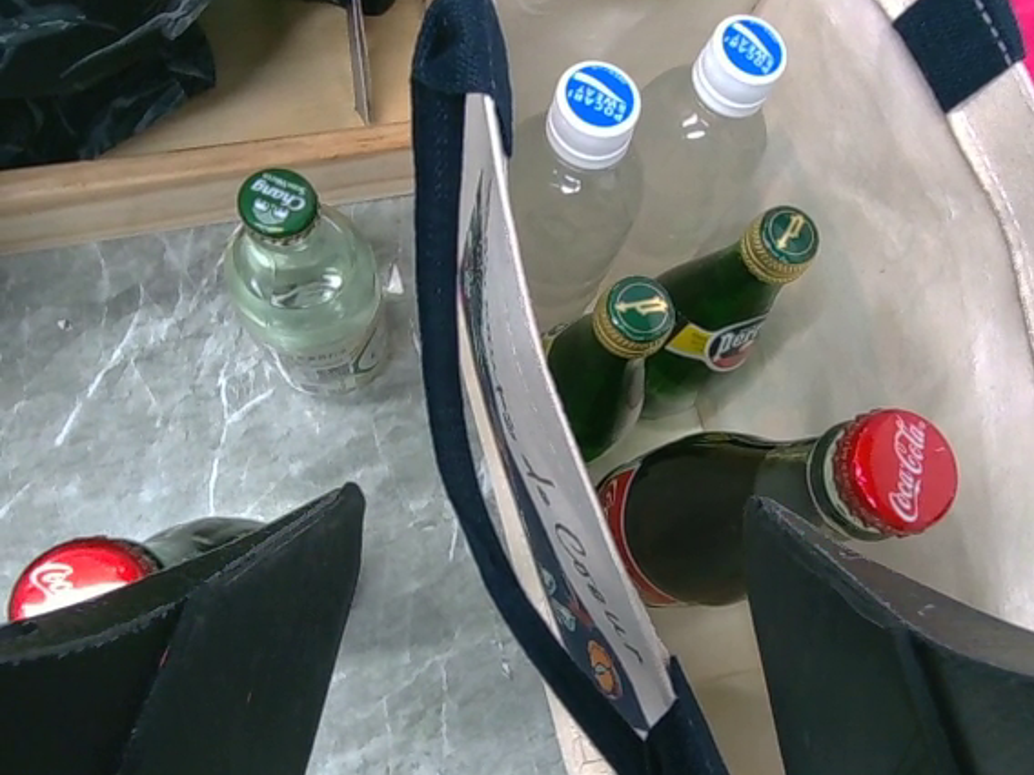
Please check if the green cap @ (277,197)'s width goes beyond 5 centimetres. No
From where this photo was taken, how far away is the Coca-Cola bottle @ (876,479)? Somewhere near 14.9 centimetres.
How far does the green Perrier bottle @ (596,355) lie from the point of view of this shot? The green Perrier bottle @ (596,355) sits about 27.8 centimetres away.
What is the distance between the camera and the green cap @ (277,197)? The camera is 25.1 centimetres from the green cap @ (277,197).
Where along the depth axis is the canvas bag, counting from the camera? I'd estimate 26.8 centimetres.
